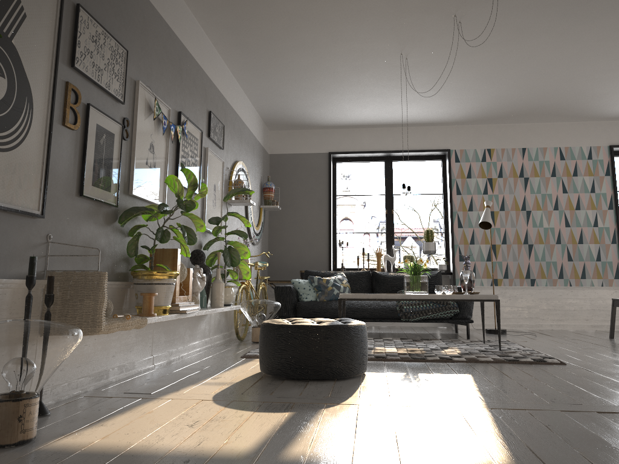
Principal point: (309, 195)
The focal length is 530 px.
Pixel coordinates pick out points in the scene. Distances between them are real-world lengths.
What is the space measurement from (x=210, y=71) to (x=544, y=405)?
13.6 feet

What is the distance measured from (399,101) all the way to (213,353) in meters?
4.12

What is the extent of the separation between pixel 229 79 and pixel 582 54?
3811mm

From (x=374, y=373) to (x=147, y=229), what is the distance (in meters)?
1.86

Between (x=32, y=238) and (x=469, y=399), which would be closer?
(x=32, y=238)

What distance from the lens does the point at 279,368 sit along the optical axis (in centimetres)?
332

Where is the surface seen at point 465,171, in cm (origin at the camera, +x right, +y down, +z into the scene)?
(233, -36, 798)

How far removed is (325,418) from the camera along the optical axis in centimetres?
234

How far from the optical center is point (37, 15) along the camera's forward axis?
2534 mm

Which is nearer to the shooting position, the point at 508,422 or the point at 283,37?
the point at 508,422

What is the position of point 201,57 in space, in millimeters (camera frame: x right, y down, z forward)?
(-1026, -1311, 5086)

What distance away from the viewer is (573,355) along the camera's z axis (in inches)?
181

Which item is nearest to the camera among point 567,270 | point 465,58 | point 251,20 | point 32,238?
point 32,238

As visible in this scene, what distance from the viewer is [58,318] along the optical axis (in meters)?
2.53

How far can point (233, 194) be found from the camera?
17.0ft

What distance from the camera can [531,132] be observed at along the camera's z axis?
26.1 feet

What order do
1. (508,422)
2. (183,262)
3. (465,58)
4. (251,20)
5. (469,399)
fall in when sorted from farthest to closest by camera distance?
(465,58), (251,20), (183,262), (469,399), (508,422)

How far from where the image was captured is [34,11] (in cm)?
251

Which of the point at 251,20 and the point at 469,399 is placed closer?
the point at 469,399

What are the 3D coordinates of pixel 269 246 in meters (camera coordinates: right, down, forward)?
(-0.60, 0.77, 8.13)

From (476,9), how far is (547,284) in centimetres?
448

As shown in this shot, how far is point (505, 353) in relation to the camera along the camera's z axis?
456 centimetres

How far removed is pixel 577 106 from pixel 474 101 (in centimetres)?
145
